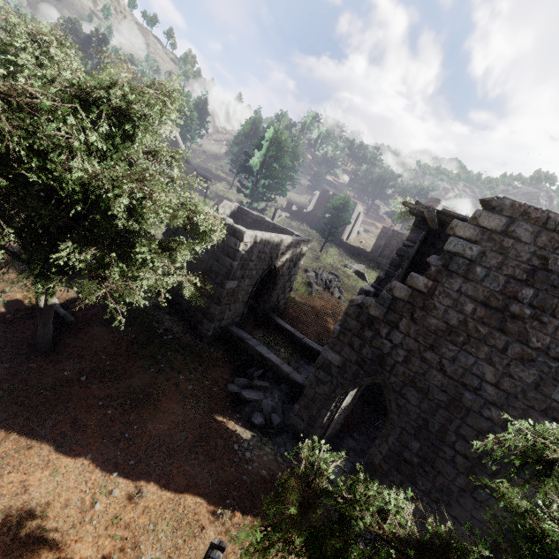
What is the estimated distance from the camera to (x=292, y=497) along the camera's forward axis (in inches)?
124

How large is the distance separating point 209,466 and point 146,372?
12.2ft

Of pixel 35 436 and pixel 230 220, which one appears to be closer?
pixel 35 436

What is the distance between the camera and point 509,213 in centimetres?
665

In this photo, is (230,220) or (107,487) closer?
(107,487)

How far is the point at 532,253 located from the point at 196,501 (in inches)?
391

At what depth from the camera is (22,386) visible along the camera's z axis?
24.6ft

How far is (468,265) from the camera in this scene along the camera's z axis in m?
7.08

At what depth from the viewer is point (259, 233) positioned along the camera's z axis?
1170 centimetres

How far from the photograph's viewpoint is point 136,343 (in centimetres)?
1037

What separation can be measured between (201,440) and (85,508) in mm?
2983

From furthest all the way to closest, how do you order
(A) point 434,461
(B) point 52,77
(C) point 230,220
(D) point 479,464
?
1. (C) point 230,220
2. (A) point 434,461
3. (D) point 479,464
4. (B) point 52,77

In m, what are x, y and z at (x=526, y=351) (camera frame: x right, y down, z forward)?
(5.77, 1.69, 6.64)

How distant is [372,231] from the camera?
6063 cm

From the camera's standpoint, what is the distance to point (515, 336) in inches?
265

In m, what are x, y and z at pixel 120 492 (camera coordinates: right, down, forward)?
(-3.72, 4.96, 6.57)

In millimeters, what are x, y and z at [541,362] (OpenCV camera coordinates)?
(6003, 1899, 6510)

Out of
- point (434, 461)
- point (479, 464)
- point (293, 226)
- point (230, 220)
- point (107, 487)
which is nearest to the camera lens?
point (107, 487)

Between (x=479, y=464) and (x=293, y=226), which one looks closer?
(x=479, y=464)

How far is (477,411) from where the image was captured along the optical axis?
282 inches

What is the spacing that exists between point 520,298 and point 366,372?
430 centimetres

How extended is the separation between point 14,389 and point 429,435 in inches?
439

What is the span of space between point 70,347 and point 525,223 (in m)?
13.1
